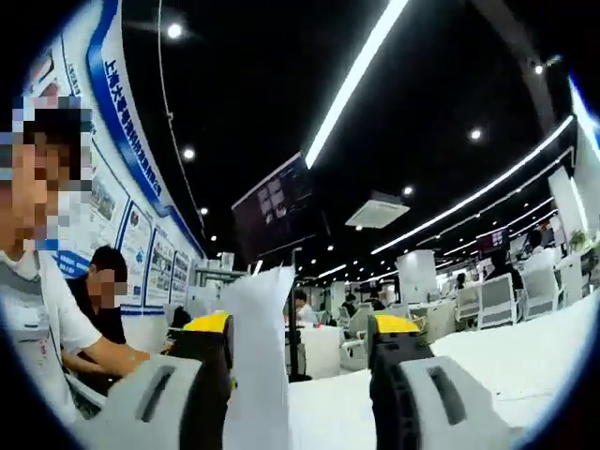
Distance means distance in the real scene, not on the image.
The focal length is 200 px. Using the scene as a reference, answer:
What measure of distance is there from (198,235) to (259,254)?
4382 mm

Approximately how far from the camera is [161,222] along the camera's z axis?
2492 mm

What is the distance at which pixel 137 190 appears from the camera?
1.674 m

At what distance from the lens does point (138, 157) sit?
1.515m

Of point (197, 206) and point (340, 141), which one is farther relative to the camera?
point (197, 206)

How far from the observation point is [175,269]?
3154 mm

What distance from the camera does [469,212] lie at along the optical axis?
12.072ft

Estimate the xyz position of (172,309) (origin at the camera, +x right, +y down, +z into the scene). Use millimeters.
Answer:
(-1937, 1248, 2352)

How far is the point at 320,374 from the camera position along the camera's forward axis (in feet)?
5.510

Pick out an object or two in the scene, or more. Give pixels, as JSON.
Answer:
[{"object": "table", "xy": [525, 366]}]

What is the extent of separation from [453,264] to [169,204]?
774.3cm

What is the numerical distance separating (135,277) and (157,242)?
81.0 centimetres

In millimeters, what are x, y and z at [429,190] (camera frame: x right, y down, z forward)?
(2527, -723, 3217)

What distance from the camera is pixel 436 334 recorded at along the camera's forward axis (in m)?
2.426

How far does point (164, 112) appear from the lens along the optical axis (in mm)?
1627

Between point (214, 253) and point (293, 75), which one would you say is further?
point (214, 253)

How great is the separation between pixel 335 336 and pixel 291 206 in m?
1.704
